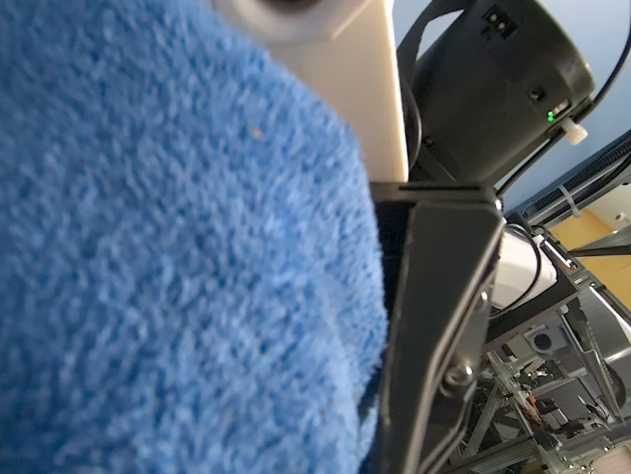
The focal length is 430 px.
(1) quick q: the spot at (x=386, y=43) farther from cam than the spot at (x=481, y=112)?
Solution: Nope.
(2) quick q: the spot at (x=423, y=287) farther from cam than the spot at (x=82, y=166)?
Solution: Yep.
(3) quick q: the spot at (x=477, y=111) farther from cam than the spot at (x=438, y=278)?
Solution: Yep.
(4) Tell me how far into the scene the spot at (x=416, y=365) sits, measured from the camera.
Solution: 100 mm.
